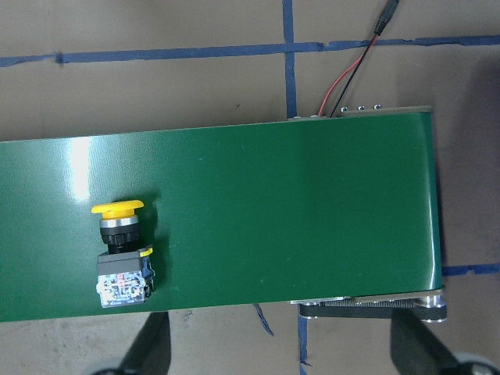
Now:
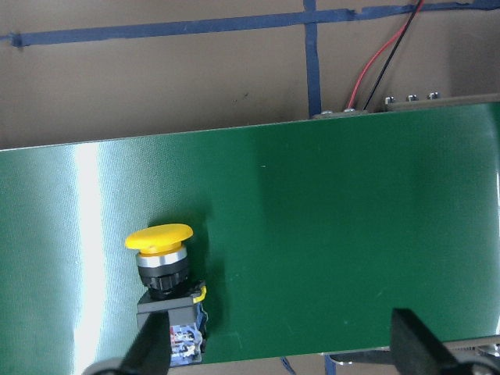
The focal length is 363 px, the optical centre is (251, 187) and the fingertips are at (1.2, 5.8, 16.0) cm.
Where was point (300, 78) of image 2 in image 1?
[280, 93]
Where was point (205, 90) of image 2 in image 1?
[205, 101]
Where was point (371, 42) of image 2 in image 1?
[336, 68]
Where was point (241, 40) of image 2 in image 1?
[234, 63]
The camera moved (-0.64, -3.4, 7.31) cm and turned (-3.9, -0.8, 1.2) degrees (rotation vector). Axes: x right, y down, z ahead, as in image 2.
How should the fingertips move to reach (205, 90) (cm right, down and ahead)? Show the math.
Same point in image 1: (205, 101)
Lens distortion: small
Corrected for the turn = (205, 101) rotated by (3.9, 0.8, -1.2) degrees = (207, 76)
Parallax in y = 76 - 90 = -14 px
Pixels from centre = 76 - 187 = -111 px
Depth = (focal length * move down - pixels from centre * move ahead) / parallax = (363 * (-3.4) - (-111) * 7.31) / (-14) = (-1234.2 - (-811.41)) / (-14) = -422.79 / (-14) = 30.2 cm
Right of the camera = (x - centre x) * depth / focal length = (205 - 251) * 30.2 / 363 = -3.8 cm
Down from the camera = (y - centre y) * depth / focal length = (90 - 187) * 30.2 / 363 = -8.1 cm
Offset = (right, down, depth) - fingertips = (-3.8, -8.1, 30.2) - (1.2, 5.8, 16.0) = (-5.0, -13.9, 14.2) cm
Between the fingers? no
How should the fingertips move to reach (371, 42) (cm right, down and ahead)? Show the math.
Same point in image 1: (336, 68)
Lens distortion: small
Corrected for the turn = (336, 68) rotated by (3.9, 0.8, -1.2) degrees = (341, 38)
Parallax in x = 341 - 371 = -30 px
Pixels from centre = 341 - 251 = 90 px
Depth = (focal length * move right - pixels from centre * move ahead) / parallax = (363 * (-0.64) - 90 * 7.31) / (-30) = (-232.32 - 657.9) / (-30) = -890.22 / (-30) = 29.7 cm
Right of the camera = (x - centre x) * depth / focal length = (371 - 251) * 29.7 / 363 = 9.8 cm
Down from the camera = (y - centre y) * depth / focal length = (42 - 187) * 29.7 / 363 = -11.9 cm
Offset = (right, down, depth) - fingertips = (9.8, -11.9, 29.7) - (1.2, 5.8, 16.0) = (8.6, -17.7, 13.7) cm
Between the fingers? no
